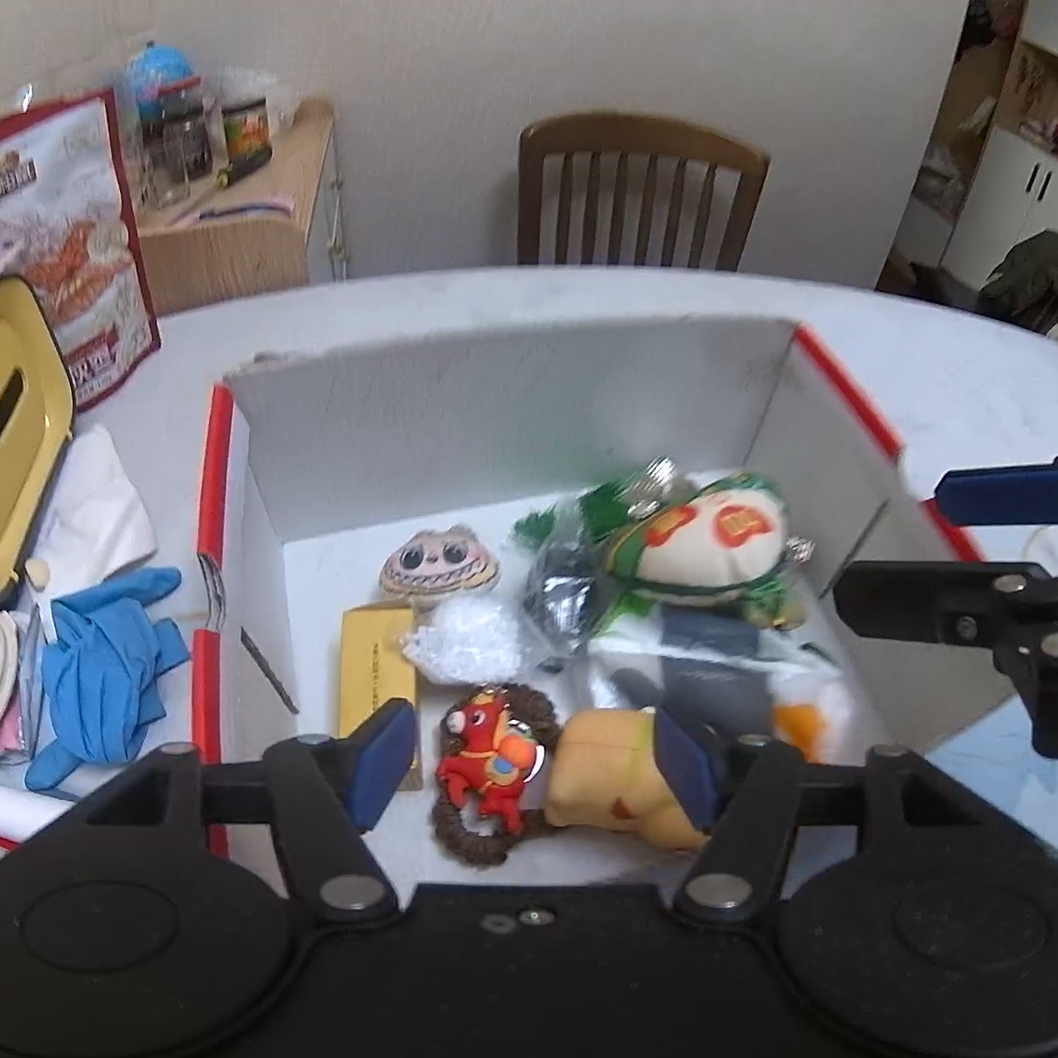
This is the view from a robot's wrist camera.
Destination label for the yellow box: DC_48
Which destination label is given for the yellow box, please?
DC_48
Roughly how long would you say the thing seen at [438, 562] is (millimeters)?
about 50 millimetres
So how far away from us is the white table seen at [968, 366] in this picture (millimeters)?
about 496 millimetres
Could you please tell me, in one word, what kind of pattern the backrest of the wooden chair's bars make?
Stripes
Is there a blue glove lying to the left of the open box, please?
Yes, there is.
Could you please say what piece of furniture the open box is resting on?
A white table
